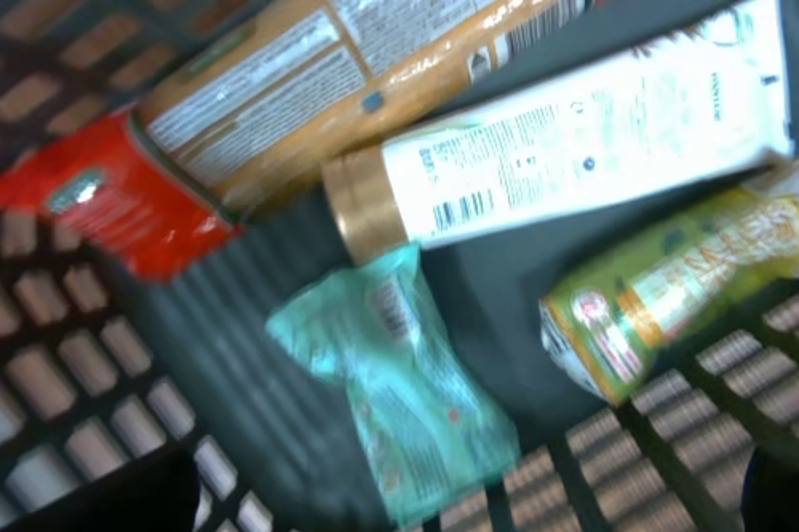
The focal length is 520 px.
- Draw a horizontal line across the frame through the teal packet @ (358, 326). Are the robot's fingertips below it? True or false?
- True.
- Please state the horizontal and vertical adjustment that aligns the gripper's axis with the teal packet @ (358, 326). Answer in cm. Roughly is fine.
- The sideways and vertical offset from the gripper's axis to the teal packet @ (358, 326) is 5 cm left and 5 cm down.
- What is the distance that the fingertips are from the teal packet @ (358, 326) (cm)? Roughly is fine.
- The teal packet @ (358, 326) is located 15 cm from the end effector's fingertips.
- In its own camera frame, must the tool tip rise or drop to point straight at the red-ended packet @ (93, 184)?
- In the gripper's camera frame, the direction toward the red-ended packet @ (93, 184) is up.
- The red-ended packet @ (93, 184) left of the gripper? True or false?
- True.
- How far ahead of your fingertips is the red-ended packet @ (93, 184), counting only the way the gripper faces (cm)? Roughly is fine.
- Only counting the approach direction, the red-ended packet @ (93, 184) is forward of the fingertip plane by 11 cm.
